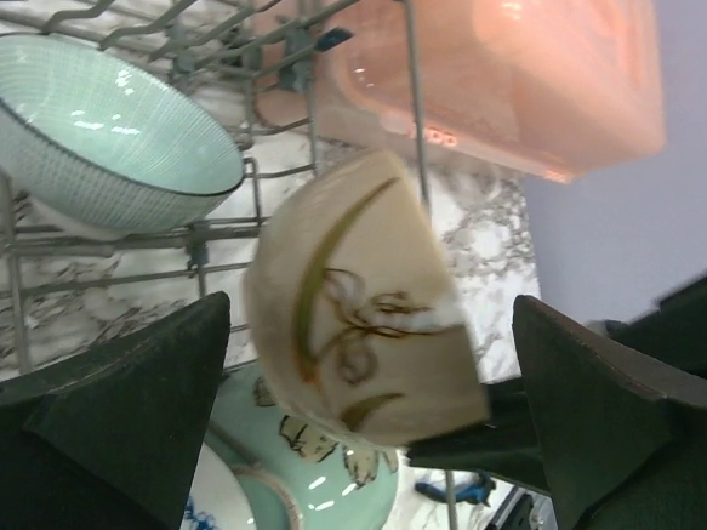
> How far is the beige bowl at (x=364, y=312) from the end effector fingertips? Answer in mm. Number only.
11
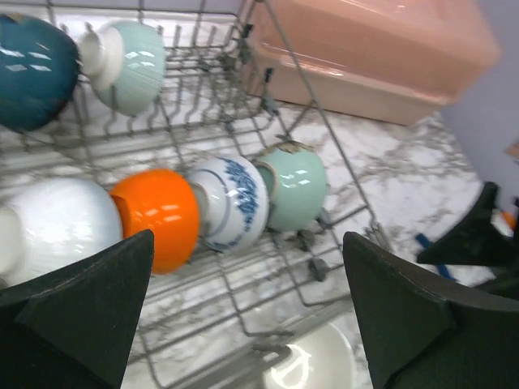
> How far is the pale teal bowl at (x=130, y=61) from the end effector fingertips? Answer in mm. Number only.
290
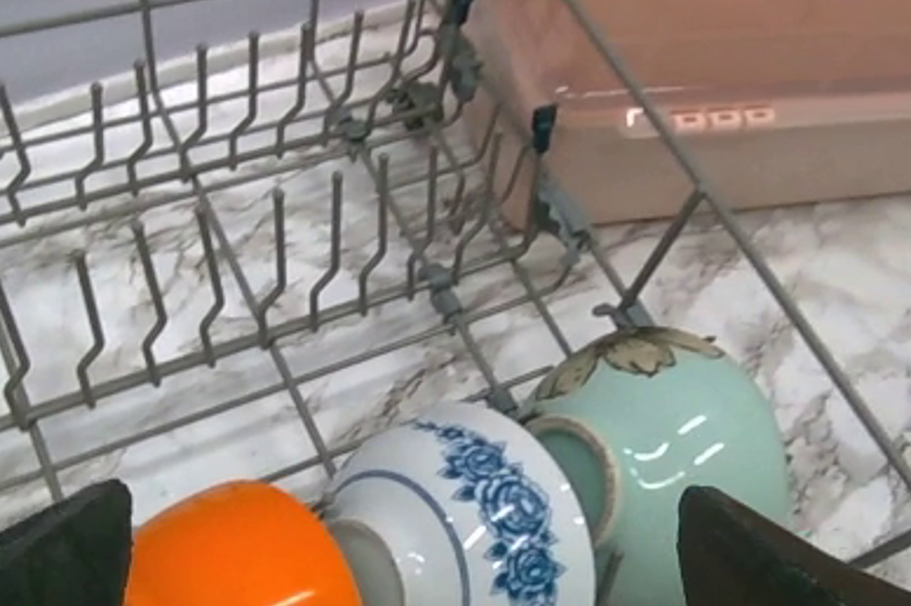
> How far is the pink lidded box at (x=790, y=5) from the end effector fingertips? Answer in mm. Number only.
359
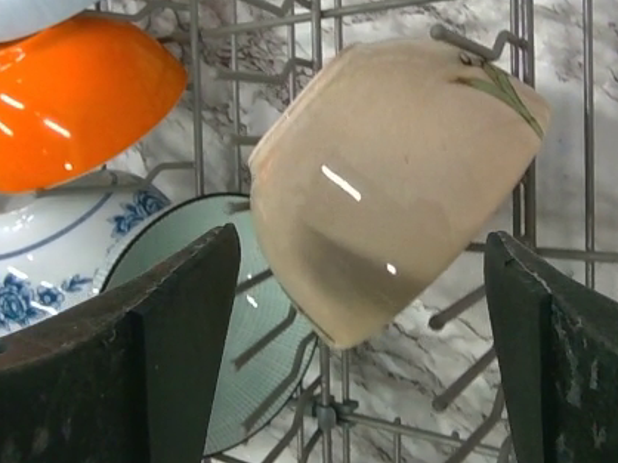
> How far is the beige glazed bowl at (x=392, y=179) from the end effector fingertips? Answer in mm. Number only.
21
